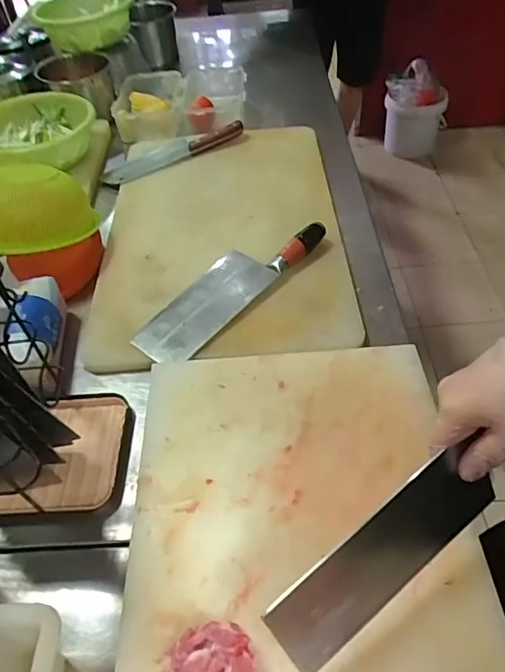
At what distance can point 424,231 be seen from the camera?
185.0 cm

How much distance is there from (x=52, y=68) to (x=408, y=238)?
1.36 metres

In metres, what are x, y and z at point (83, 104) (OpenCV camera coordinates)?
(-0.286, -0.393, 0.825)

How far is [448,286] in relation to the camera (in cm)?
153.0

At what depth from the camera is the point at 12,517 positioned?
1.578 feet

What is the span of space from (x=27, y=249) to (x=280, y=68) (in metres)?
0.69

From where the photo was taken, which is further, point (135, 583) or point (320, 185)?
point (320, 185)

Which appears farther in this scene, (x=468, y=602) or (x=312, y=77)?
(x=312, y=77)

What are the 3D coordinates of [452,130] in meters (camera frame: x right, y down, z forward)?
(0.780, -0.806, 1.902)

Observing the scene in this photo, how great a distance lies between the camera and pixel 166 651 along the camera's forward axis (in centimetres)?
37.0

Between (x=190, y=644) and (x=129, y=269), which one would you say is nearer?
(x=190, y=644)

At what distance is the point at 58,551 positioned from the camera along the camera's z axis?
0.47 metres

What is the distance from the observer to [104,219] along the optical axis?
30.67 inches

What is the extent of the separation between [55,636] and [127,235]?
0.53 m

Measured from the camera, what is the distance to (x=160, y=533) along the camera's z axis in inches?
16.79

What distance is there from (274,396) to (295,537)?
0.14 m

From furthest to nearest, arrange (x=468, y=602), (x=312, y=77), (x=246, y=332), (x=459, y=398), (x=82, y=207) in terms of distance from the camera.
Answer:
(x=312, y=77), (x=82, y=207), (x=246, y=332), (x=468, y=602), (x=459, y=398)

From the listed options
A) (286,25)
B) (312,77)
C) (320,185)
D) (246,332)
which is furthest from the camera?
(286,25)

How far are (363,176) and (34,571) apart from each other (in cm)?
170.3

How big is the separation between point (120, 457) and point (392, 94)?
5.875 ft

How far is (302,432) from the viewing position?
1.601 feet

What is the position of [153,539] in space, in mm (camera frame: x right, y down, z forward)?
(-86, 177, 423)

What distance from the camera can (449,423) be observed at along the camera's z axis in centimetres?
34.6
